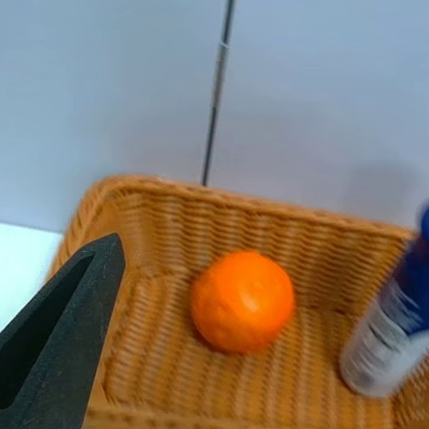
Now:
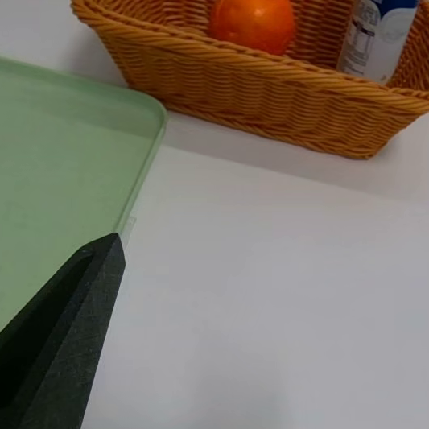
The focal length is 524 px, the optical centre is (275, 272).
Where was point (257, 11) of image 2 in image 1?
[252, 308]
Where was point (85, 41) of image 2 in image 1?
hidden
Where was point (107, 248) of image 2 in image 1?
on the gripper
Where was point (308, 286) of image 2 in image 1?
out of view
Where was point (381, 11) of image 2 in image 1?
[408, 336]
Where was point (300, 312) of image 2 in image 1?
out of view
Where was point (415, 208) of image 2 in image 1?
out of view
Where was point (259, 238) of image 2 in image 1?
out of view
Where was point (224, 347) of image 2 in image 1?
out of view
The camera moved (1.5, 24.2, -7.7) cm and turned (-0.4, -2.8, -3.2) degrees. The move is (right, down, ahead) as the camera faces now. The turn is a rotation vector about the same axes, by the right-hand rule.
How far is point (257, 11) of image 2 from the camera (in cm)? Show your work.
Match in image 1: (252, 308)
Lens distortion: small
With the camera's turn undone = (252, 308) rotated by (0.4, 2.8, 3.2) degrees = (276, 304)
Shift in y = 304 - 11 = 293 px
Pixels from centre = 304 - 272 = 32 px
Depth = (focal length × move down - pixels from centre × move ahead) / shift = (524 × 24.2 - 32 × (-7.7)) / 293 = (12680.8 - (-246.4)) / 293 = 12927.2 / 293 = 44.1 cm
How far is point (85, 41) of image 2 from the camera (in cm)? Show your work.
Match in image 1: hidden, so can't triangulate
Depth by eye ≈ 48.9 cm
